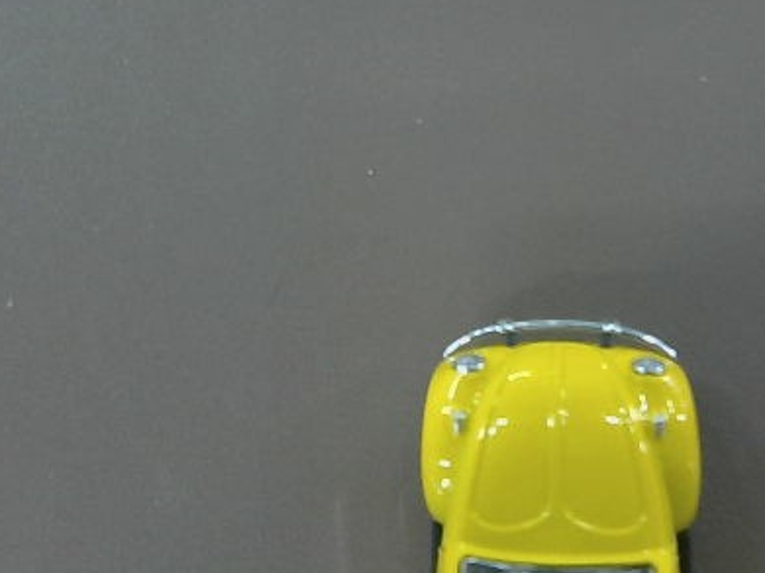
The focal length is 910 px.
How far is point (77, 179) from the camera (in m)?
0.198
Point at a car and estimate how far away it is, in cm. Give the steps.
Pixel: (558, 493)
Endpoints: (422, 485), (701, 485)
Apparent size = 701 - 422 = 279 px
Real size ≈ 4.5 cm
Depth = focal length * real size / apparent size = 910 * 4.5 / 279 = 14.7 cm
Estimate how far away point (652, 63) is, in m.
0.203
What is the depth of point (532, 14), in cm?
20.7
